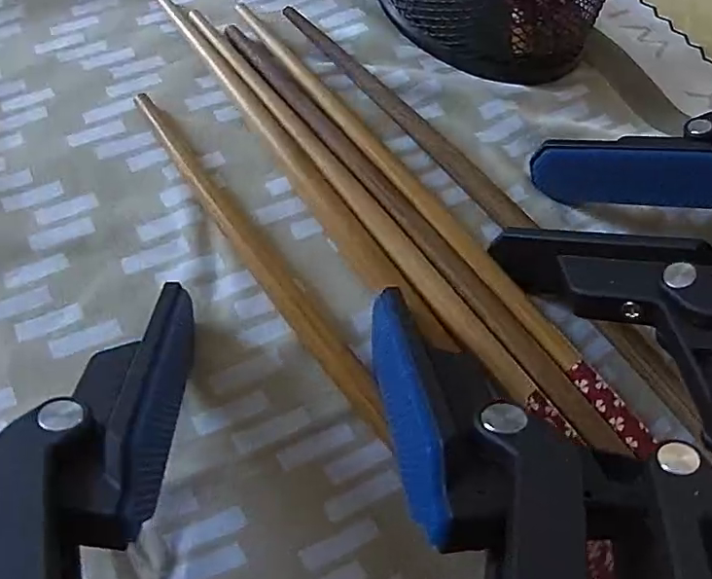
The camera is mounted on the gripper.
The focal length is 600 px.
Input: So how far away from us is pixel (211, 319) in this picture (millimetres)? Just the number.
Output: 130
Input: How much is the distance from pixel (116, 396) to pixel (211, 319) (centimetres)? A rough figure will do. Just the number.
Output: 4
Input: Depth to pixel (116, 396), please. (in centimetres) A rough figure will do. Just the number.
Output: 9
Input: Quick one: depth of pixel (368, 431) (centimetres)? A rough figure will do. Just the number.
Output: 13
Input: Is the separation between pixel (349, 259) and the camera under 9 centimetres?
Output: No.
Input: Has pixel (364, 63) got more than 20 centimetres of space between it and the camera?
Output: No.
